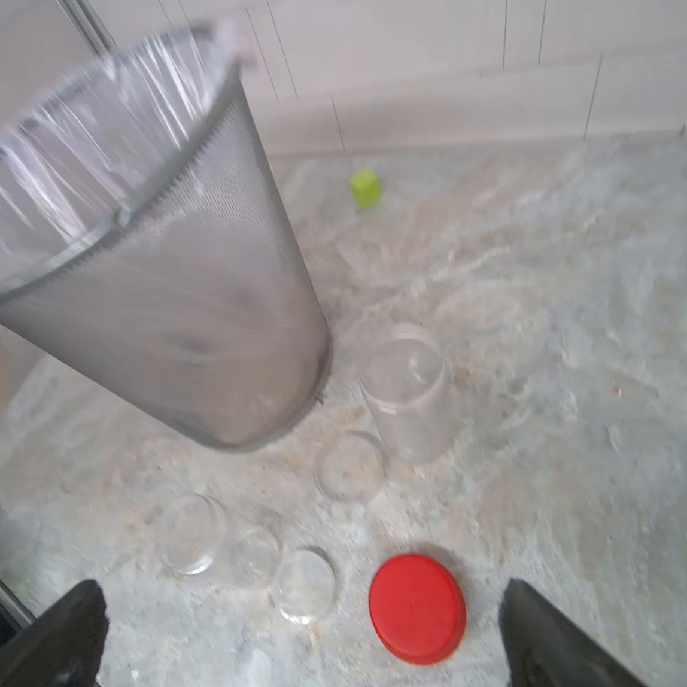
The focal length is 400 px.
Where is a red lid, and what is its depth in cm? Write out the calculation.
Location: (415, 594)
Opposite edges: (375, 630), (459, 588)
Apparent span = sqrt((459 - 375)^2 + (630 - 588)^2) = 94 px
Real span: about 6.8 cm
Depth = focal length * real span / apparent span = 400 * 6.8 / 94 = 28.9 cm
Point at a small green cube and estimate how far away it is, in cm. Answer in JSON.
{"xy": [367, 185], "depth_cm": 54.0}
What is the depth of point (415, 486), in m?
0.36
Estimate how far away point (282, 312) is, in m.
0.34
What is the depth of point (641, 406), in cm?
32.6
